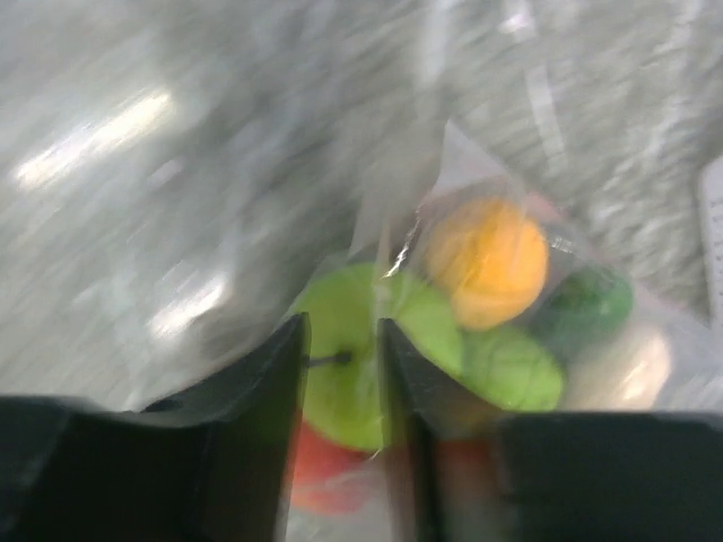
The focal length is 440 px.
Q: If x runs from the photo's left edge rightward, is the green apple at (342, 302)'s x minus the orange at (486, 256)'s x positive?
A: no
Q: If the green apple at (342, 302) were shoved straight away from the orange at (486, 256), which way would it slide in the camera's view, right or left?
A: left
